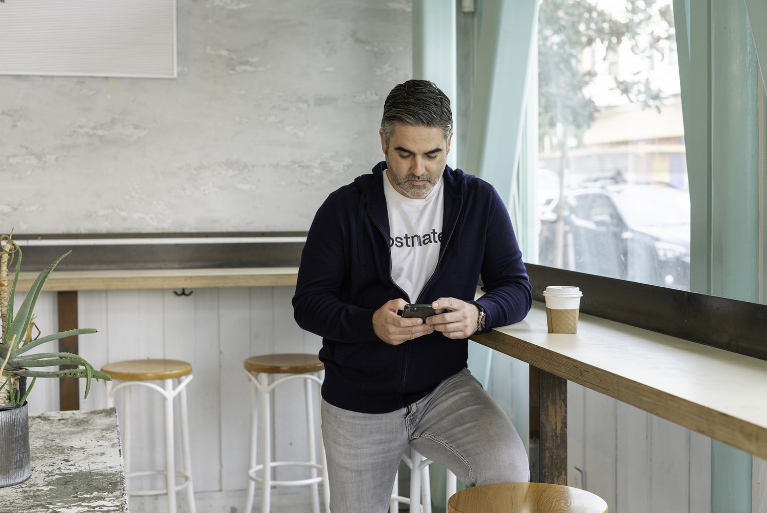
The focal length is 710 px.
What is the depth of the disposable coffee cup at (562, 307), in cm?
167.5
